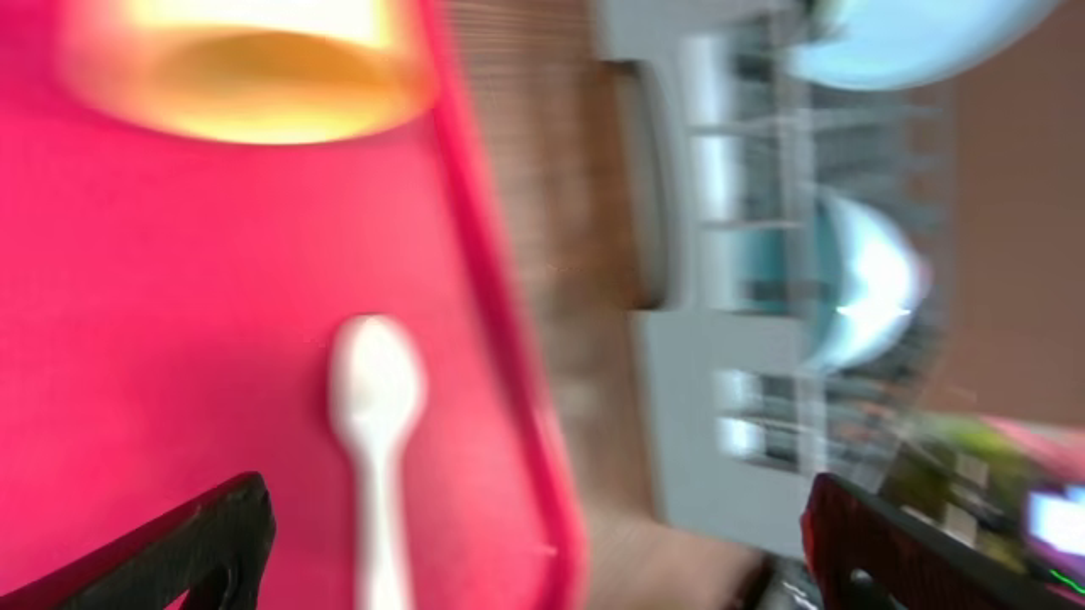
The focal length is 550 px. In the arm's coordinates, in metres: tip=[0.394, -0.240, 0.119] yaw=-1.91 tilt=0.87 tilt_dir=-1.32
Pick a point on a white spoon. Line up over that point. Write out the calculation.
White spoon: at (378, 383)
Going straight down, the gripper lands at: (271, 396)
Offset right in the image ≈ 0.035 m
Offset up in the image ≈ 0.002 m
Image right, in the arm's axes = (cos(yaw), sin(yaw)) = (cos(-1.91), sin(-1.91)) = (-0.333, -0.943)
Image up, in the arm's axes = (-sin(yaw), cos(yaw)) = (0.943, -0.333)
Move = offset right × image right + offset up × image up = 0.035 × (-0.333, -0.943) + 0.002 × (0.943, -0.333) = (-0.010, -0.034) m
Goal = tip + move = (0.394, -0.240) + (-0.010, -0.034) = (0.384, -0.274) m
Distance to move = √((-0.010)² + (-0.034)²) = 0.035 m
Lined up before the move (within 0.02 m)? 0.035 ≥ 0.02, so no
